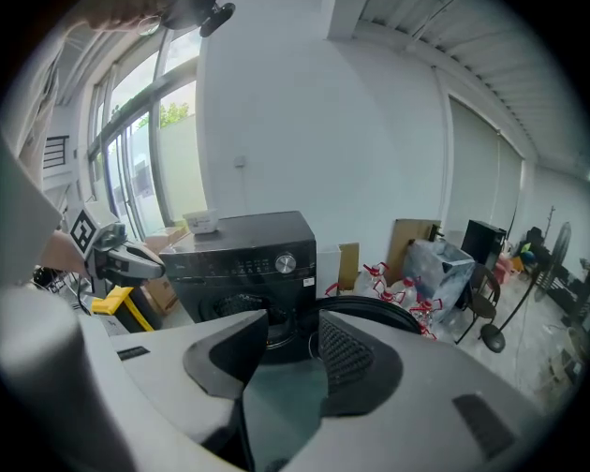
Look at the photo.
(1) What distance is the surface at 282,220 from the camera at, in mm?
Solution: 701 millimetres
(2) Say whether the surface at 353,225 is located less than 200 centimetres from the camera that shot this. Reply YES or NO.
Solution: YES
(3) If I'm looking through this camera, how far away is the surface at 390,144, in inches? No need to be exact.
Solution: 37 inches
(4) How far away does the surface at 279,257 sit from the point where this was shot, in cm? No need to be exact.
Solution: 43 centimetres
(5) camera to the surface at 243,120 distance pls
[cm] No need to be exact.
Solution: 91 centimetres
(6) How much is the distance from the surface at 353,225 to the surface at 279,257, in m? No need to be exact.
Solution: 0.99 metres
